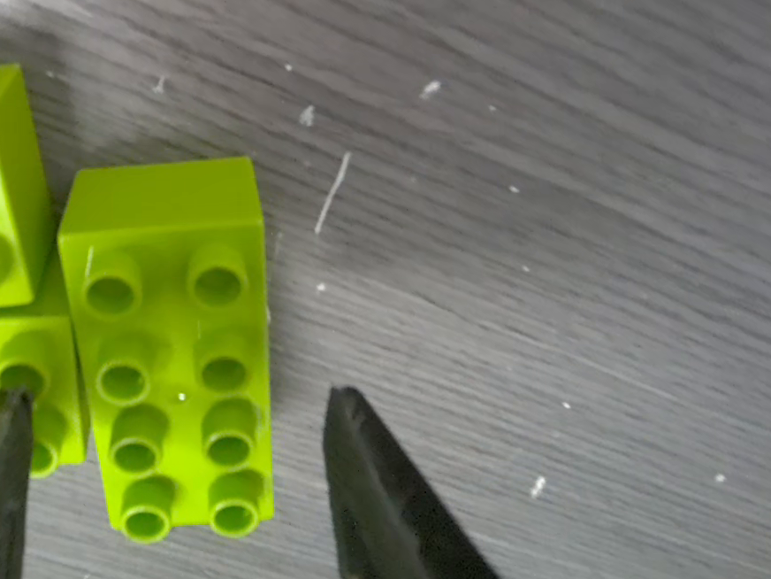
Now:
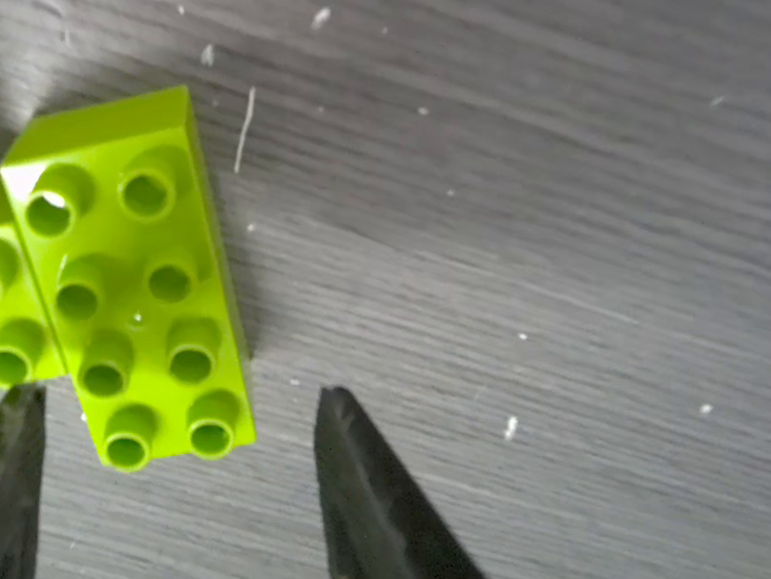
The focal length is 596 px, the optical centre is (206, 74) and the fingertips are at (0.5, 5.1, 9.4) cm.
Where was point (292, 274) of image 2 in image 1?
[354, 334]
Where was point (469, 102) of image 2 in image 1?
[559, 184]
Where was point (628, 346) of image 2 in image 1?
[661, 419]
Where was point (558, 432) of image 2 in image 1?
[581, 492]
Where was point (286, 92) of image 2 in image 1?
[381, 159]
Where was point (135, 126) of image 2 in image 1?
[219, 211]
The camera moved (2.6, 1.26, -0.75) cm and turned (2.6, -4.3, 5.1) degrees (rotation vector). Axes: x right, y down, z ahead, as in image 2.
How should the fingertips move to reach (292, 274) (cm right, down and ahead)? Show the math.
In image 1: (354, 334)
Lens distortion: small
Without the rotation = (354, 334) rotated by (-2.6, 4.3, -5.1) degrees = (431, 356)
Disparity in x = 431 - 292 = 139 px
Pixels from centre = 431 - 206 = 225 px
Depth = (focal length * move right - pixels from centre * move ahead) / disparity = (596 * 2.6 - 225 * (-0.75)) / 139 = (1549.6 - (-168.75)) / 139 = 1718.35 / 139 = 12.4 cm
Right of the camera ~ 1.8 cm
Down from the camera ~ 3.9 cm
From the fingertips = (right, down, depth) - fingertips = (1.8, 3.9, 12.4) - (0.5, 5.1, 9.4) = (1.3, -1.2, 3.0) cm
Would closing now pinch that exact spot? no
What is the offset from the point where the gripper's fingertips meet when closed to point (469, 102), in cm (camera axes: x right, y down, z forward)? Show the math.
In image 1: (559, 184)
Lens distortion: small
Without the rotation = (559, 184) rotated by (-2.6, 4.3, -5.1) degrees = (636, 183)
Disparity in x = 636 - 469 = 167 px
Pixels from centre = 636 - 206 = 430 px
Depth = (focal length * move right - pixels from centre * move ahead) / disparity = (596 * 2.6 - 430 * (-0.75)) / 167 = (1549.6 - (-322.5)) / 167 = 1872.1 / 167 = 11.2 cm
Right of the camera = (x - centre x) * depth / focal length = (469 - 206) * 11.2 / 596 = 4.9 cm
Down from the camera = (y - centre y) * depth / focal length = (102 - 74) * 11.2 / 596 = 0.5 cm
From the fingertips = (right, down, depth) - fingertips = (4.9, 0.5, 11.2) - (0.5, 5.1, 9.4) = (4.4, -4.6, 1.8) cm
Would closing now pinch that exact spot? no
